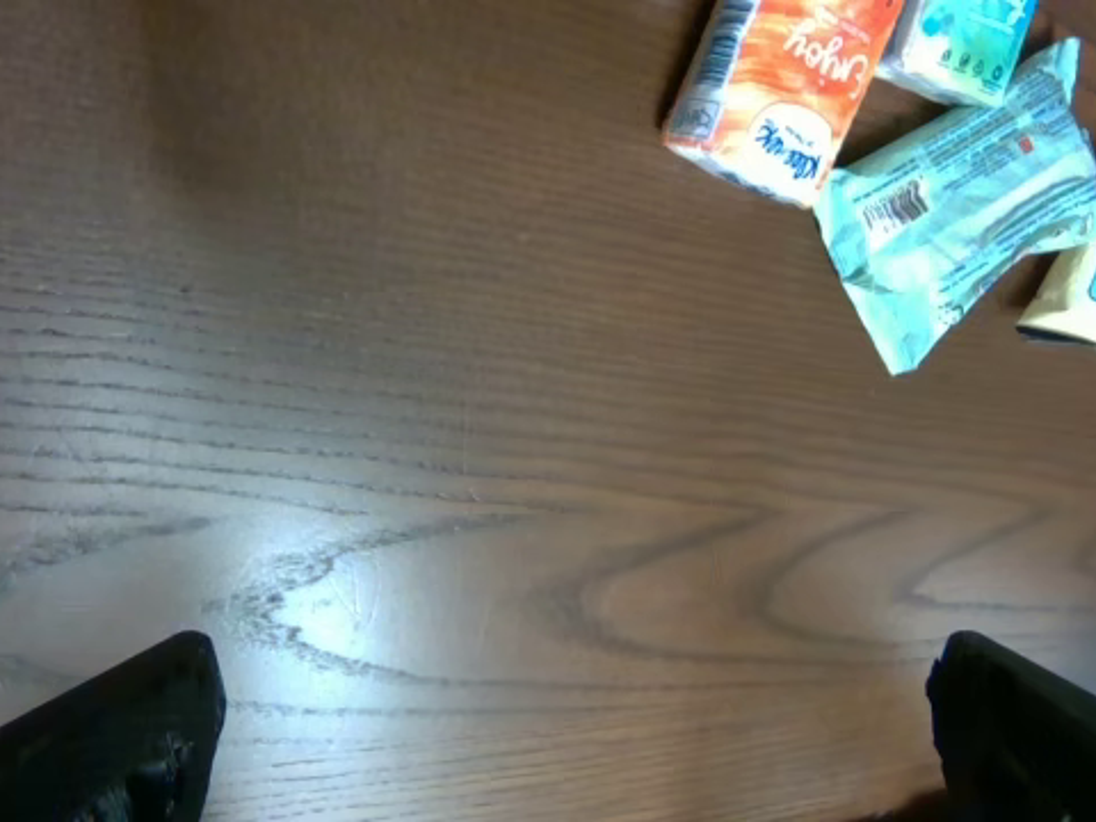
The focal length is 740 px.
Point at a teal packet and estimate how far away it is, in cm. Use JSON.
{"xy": [971, 195], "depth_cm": 26.5}
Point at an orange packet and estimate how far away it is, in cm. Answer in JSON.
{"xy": [779, 76], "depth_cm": 21.9}
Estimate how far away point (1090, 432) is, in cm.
39.4
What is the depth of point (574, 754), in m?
0.323
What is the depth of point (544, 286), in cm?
24.6
